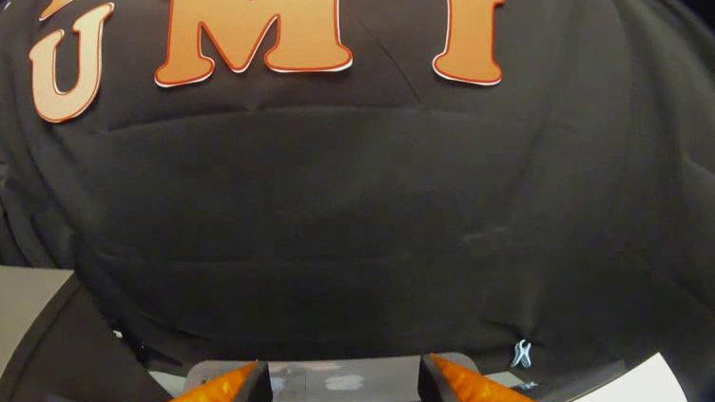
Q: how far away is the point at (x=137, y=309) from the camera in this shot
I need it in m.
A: 0.746 m
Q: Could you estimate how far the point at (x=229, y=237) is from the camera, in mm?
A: 660 mm
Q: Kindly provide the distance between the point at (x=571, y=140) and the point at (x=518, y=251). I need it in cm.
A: 39.0 cm
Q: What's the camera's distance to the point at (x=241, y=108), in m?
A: 0.549 m
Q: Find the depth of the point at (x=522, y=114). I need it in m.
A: 0.640 m
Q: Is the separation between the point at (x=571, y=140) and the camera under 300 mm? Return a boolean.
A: false
